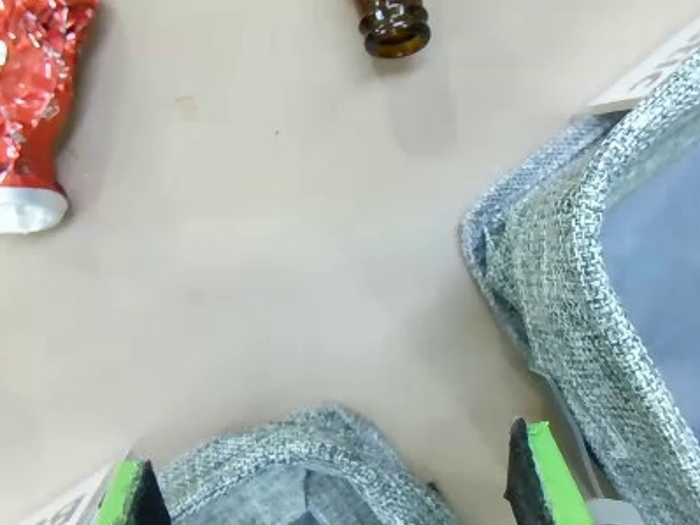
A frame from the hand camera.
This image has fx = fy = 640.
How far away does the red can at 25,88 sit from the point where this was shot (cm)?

24

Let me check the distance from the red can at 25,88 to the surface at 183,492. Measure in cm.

18

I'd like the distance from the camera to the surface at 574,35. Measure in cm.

26

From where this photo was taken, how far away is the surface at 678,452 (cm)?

12

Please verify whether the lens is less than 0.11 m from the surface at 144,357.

No

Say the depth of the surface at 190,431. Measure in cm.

25

